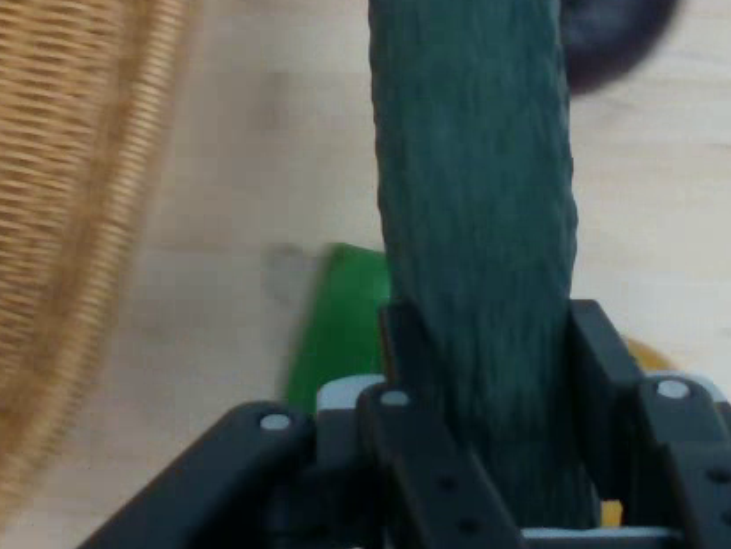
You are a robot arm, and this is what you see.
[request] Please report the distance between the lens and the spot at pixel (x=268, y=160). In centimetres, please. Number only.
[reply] 39.6
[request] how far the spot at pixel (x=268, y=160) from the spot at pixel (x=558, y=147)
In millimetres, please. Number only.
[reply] 219
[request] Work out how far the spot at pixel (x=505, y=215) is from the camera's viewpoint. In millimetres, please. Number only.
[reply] 183
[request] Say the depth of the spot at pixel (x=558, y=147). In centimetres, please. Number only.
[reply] 18.9
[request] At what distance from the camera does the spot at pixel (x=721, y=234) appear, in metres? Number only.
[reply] 0.377
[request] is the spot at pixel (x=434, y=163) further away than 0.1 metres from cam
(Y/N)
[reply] Y
